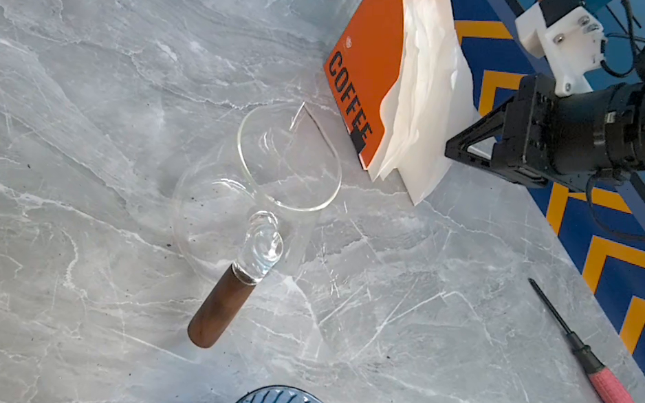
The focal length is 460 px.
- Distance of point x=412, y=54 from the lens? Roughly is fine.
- 44 centimetres
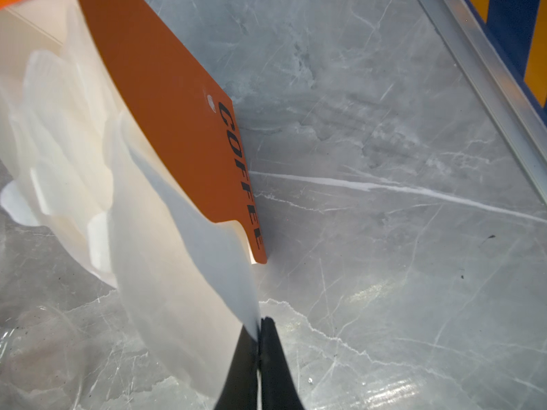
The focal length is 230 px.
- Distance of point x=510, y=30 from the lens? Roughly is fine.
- 19 centimetres
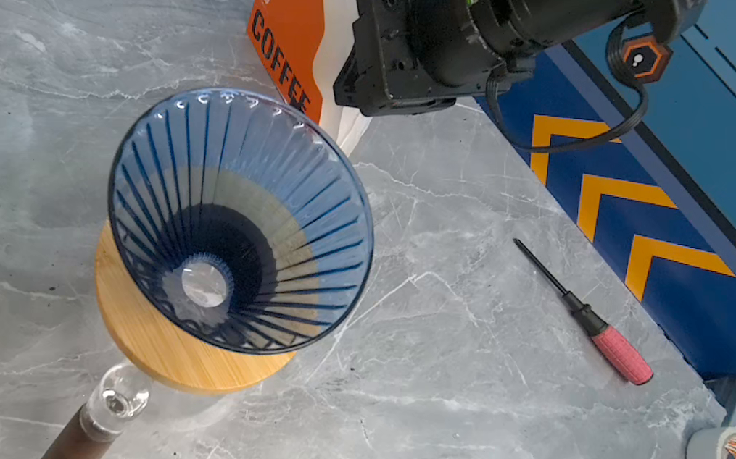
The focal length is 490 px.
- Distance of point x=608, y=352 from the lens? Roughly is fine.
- 49 centimetres
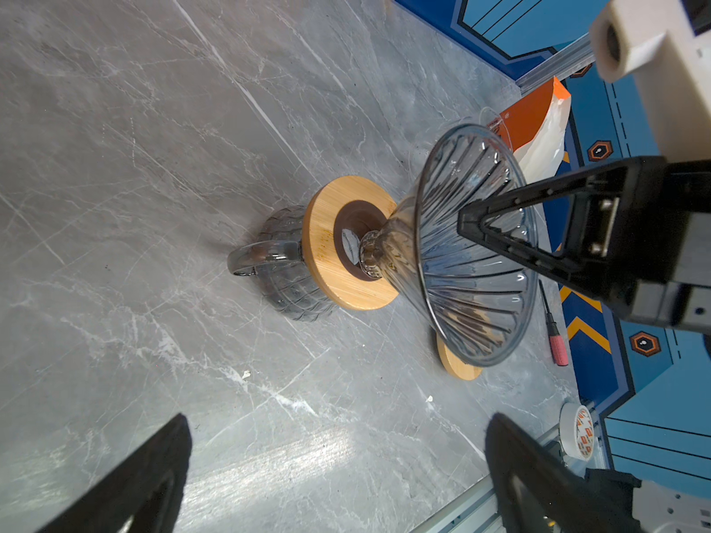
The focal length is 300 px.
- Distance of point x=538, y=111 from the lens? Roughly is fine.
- 52 centimetres
